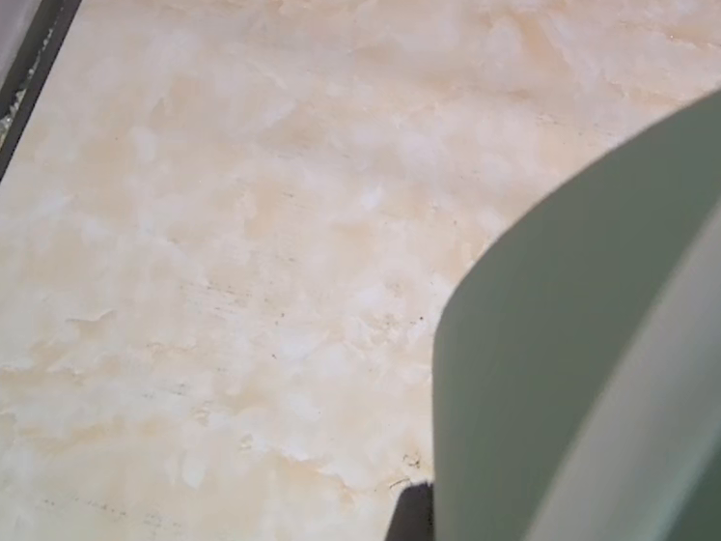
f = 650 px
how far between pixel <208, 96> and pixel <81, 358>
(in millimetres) 167mm
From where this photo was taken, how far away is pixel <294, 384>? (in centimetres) 40.3cm
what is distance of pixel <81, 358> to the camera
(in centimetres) 41.5cm
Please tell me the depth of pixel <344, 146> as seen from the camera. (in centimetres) 42.3cm
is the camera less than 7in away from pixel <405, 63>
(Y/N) N
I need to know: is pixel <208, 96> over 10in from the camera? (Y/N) Y
